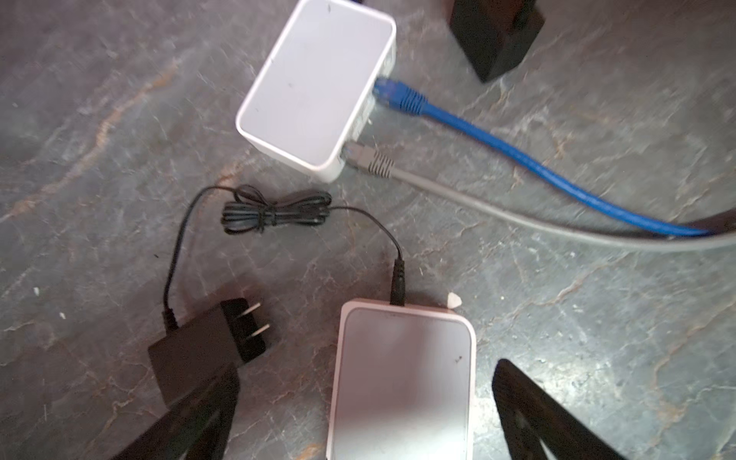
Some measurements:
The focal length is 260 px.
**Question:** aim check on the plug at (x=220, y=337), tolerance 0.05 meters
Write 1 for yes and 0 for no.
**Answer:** 0

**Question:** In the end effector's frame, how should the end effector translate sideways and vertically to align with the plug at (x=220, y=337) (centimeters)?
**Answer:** left by 7.7 centimeters, down by 2.5 centimeters

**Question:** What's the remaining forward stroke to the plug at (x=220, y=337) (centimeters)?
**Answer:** 4.0 centimeters

